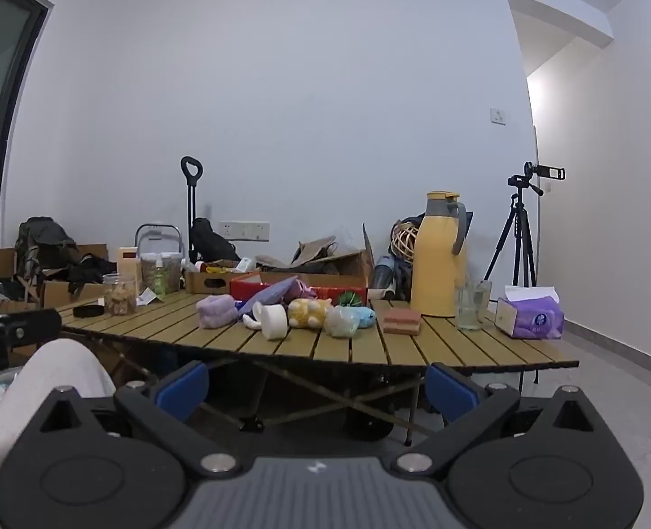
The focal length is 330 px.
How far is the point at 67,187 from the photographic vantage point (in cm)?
160.4

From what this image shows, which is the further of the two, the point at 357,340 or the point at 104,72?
the point at 104,72

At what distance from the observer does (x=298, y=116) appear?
1547 mm

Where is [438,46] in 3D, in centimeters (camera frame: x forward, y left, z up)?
(148.3, -62.5, 121.5)

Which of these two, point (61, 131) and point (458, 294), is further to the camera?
point (61, 131)

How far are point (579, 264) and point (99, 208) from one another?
11.193ft

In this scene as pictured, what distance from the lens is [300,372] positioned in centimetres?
58.1

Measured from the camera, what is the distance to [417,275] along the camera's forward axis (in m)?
0.828

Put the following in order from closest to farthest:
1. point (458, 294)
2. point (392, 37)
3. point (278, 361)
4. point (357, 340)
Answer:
point (278, 361) → point (357, 340) → point (458, 294) → point (392, 37)

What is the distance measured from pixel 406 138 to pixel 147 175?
136.6 cm

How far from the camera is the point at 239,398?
0.653 m

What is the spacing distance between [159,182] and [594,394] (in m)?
2.585

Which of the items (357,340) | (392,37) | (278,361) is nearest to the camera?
(278,361)

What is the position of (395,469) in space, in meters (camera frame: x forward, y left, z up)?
(0.052, -0.013, -0.038)

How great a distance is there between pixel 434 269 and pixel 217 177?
1.225 metres

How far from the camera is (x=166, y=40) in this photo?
5.040ft

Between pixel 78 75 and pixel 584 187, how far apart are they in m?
3.889

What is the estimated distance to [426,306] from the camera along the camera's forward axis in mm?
799

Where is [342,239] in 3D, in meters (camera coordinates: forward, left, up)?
(1.520, -0.079, 0.116)

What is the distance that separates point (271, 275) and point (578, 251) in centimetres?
249.4

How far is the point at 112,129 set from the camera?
1.581m

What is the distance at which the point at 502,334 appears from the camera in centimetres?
62.6

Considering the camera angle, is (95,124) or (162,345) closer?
(162,345)
